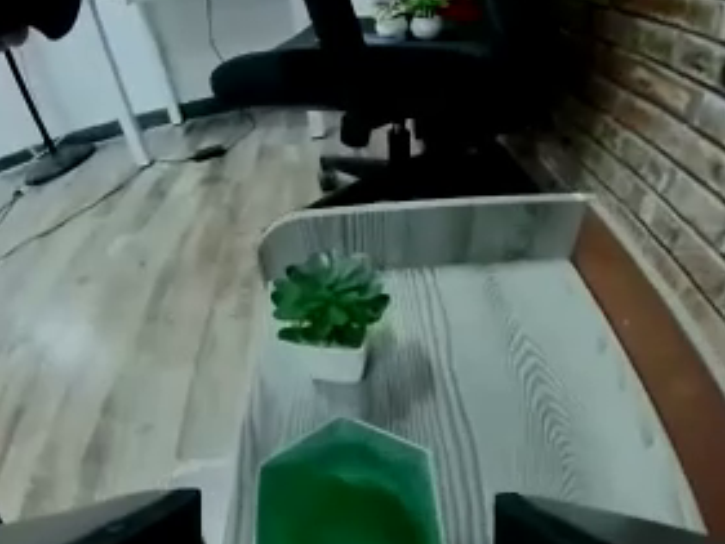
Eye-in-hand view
breadth of the green succulent at (x=328, y=302) (centimeters)	7.0
the green succulent at (x=328, y=302)-the green hexagonal cup closer to camera	green hexagonal cup
